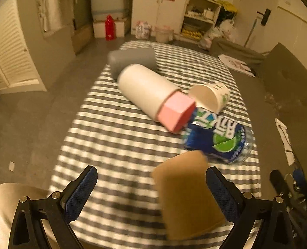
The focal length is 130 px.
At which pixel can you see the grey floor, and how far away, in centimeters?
(37,115), 75.3 centimeters

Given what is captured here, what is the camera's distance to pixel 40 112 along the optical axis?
0.774 metres

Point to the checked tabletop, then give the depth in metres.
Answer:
[117, 137], 0.212 metres

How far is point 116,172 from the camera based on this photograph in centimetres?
18.1

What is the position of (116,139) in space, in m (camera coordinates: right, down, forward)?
(-0.061, 0.025, 0.210)

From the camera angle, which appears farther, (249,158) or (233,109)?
(233,109)

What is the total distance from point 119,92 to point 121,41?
5.299ft

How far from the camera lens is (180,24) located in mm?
1423

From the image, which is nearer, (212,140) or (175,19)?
(212,140)

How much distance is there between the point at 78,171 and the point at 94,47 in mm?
1704

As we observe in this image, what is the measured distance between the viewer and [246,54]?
85.5cm

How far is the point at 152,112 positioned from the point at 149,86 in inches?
1.58

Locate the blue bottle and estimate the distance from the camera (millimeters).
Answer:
[218, 139], 167 millimeters

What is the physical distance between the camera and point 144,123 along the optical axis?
234 mm

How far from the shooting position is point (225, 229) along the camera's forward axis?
14.0 centimetres

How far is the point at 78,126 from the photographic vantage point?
0.213 m

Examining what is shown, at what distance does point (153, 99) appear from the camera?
0.195 metres

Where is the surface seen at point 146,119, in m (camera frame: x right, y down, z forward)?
(-0.013, -0.008, 0.238)

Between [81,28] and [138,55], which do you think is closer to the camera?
[138,55]

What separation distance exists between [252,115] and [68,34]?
1.745 m
